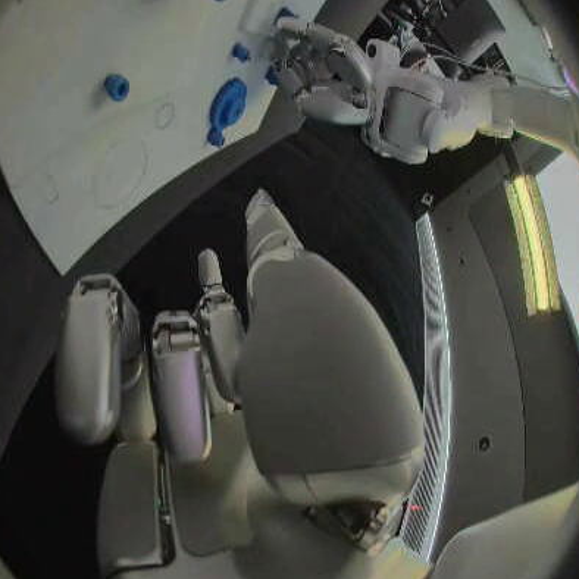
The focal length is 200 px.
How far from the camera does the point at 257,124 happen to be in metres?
0.357

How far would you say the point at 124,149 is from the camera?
12.0 centimetres

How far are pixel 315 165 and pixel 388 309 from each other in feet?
3.278

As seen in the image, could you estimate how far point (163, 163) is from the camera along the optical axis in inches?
7.46

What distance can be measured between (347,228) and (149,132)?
1.337 m

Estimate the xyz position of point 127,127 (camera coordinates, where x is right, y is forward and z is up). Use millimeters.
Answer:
(-131, 108, 111)

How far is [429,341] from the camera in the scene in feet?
5.019

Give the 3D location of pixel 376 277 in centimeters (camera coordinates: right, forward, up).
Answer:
(62.6, 135.7, 7.2)

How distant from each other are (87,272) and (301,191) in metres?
1.182

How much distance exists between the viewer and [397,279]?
1543mm

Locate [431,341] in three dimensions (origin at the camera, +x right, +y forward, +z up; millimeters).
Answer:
(1278, 1522, -363)

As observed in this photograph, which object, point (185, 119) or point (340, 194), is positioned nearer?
point (185, 119)

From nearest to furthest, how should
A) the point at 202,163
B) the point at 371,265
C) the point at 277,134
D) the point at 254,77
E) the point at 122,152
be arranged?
the point at 122,152 → the point at 254,77 → the point at 202,163 → the point at 277,134 → the point at 371,265

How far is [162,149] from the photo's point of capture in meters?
0.170

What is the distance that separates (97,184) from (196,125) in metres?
0.134

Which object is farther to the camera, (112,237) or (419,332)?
(419,332)

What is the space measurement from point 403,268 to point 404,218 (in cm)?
85.9

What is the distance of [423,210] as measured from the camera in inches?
92.24

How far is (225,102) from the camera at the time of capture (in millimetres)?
195

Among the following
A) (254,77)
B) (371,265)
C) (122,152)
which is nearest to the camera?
(122,152)

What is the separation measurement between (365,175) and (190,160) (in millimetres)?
2089

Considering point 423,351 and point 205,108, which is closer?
point 205,108

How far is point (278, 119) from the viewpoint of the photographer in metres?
0.446
